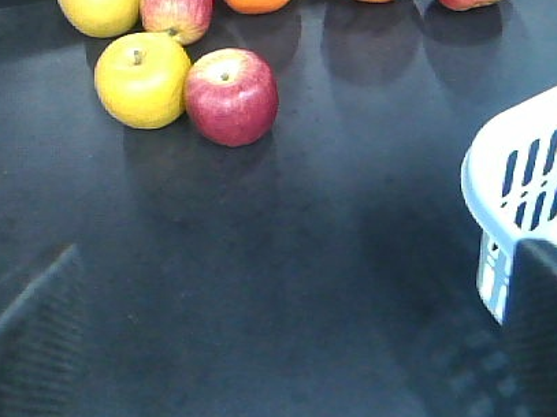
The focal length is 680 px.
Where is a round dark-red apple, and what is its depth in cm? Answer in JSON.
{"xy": [233, 99], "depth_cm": 53.0}
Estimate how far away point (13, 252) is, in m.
0.52
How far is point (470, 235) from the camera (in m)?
0.50
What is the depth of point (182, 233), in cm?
52.4
